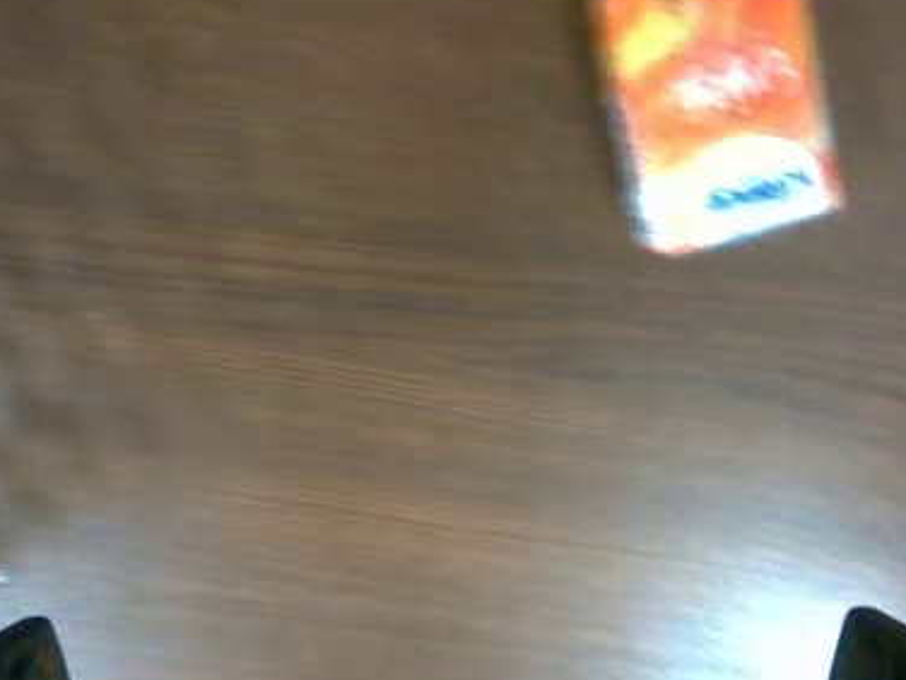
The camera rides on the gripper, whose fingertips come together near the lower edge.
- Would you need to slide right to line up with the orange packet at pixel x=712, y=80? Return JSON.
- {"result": true}
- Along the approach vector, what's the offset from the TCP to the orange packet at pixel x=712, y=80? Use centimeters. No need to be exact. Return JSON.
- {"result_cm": 16}
